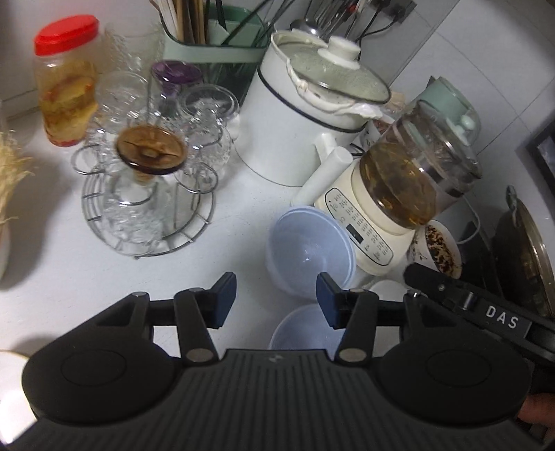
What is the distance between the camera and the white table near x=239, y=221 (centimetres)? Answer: Close to 33.7 centimetres.
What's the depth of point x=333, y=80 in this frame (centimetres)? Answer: That's 26.2 centimetres.
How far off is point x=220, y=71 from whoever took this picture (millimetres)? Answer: Close to 337 millimetres.
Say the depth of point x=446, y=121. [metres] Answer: 0.292 metres.
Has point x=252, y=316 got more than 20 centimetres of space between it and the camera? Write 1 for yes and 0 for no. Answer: 1
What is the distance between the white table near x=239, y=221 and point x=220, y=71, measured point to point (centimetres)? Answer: Just about 22.5 centimetres.
